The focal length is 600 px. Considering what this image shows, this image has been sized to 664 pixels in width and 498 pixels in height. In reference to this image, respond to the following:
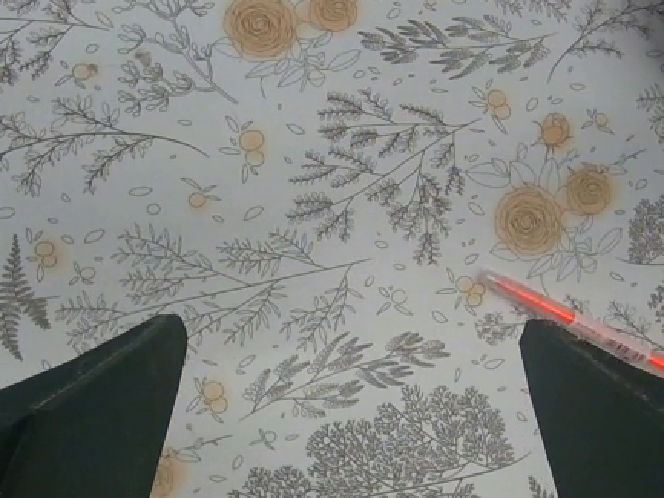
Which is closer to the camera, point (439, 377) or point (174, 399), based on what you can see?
point (174, 399)

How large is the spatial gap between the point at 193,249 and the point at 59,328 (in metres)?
0.076

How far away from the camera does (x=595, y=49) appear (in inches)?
13.72

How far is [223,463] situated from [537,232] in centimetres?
20.7

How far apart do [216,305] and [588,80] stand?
0.810 ft

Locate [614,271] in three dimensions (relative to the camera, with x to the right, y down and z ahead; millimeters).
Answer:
(159, 13, 332)

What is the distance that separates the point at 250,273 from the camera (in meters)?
0.313

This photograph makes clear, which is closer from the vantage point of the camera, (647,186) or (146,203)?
(146,203)

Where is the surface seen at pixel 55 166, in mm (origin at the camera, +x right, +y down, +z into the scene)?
(-140, -42, 311)

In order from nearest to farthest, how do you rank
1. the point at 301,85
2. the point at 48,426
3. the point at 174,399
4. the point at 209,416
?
the point at 48,426 → the point at 174,399 → the point at 209,416 → the point at 301,85

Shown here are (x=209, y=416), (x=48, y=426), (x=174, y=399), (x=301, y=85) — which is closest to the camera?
(x=48, y=426)

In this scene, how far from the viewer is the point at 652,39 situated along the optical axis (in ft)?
1.158

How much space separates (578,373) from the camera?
11.1 centimetres

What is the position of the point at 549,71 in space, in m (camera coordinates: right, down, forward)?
(0.126, -0.103, 0.344)

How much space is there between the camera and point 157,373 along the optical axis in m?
0.133

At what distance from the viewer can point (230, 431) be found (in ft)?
0.992

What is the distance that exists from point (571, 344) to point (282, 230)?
21.4cm

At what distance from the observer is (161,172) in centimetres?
31.6

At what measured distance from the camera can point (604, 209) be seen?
33.6cm

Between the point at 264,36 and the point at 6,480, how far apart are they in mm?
292

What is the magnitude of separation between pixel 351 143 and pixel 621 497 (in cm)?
25.6

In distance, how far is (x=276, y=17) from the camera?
0.332 m

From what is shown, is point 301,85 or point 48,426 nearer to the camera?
point 48,426
